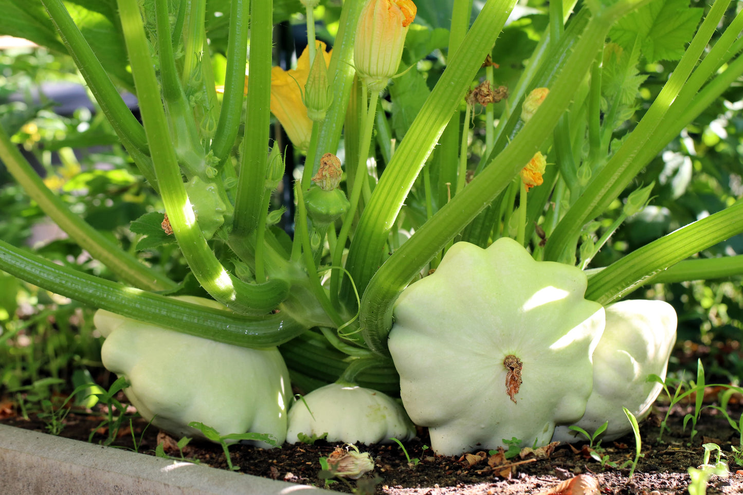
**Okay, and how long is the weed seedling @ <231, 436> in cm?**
~7.9 cm.

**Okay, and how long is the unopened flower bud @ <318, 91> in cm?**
~5.3 cm.

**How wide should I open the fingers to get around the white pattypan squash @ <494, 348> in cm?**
~18.3 cm.

